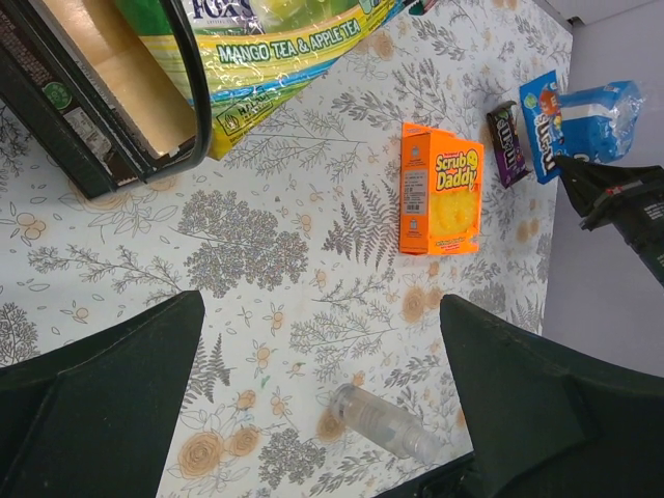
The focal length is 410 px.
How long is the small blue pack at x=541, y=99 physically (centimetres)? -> close to 12.9 cm
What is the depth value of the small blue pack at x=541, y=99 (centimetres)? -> About 51.2 cm.
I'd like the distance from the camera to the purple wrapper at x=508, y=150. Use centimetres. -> Around 58.6 cm.
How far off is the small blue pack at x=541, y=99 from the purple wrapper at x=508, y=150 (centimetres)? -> roughly 8.9 cm
